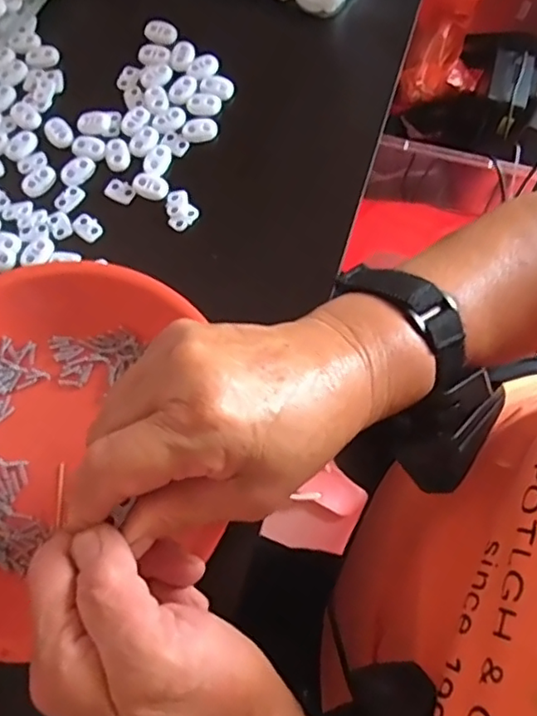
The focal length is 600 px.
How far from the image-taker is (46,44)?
0.410 metres

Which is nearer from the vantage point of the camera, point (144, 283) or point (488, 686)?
point (488, 686)

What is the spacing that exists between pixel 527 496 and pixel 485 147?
523 mm

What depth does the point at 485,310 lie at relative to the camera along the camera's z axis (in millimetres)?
287

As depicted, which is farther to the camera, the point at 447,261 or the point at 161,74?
the point at 161,74

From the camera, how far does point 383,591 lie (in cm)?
34.9

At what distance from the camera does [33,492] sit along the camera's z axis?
1.063ft

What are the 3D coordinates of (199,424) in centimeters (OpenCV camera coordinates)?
(-2.3, 2.2, 20.1)

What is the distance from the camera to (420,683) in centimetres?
24.5

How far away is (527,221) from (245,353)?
0.179 m

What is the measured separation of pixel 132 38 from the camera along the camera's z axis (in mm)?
410

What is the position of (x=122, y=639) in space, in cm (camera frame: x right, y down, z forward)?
(-4.7, 9.1, 19.9)

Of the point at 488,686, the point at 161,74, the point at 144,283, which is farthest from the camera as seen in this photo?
the point at 161,74

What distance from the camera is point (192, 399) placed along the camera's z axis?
203 millimetres

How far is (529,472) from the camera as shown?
0.822 ft

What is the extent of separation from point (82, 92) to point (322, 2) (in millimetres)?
176

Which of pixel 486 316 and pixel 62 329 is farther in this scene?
pixel 62 329

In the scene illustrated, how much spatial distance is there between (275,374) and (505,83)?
578 millimetres

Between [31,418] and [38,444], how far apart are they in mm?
16

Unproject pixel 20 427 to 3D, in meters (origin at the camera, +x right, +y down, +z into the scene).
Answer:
(-0.137, 0.038, 0.334)

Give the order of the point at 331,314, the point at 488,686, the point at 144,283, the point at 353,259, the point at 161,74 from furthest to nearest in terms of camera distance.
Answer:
1. the point at 353,259
2. the point at 161,74
3. the point at 144,283
4. the point at 331,314
5. the point at 488,686

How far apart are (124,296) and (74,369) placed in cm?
5.0

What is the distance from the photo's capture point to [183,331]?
0.734 ft
